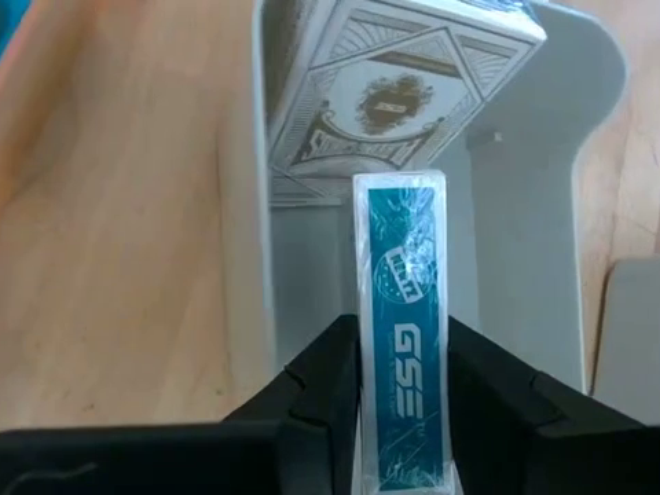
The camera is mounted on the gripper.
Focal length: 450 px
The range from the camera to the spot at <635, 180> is 27.9 cm.
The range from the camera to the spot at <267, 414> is 6.2 cm.
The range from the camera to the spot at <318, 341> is 9.0 cm.
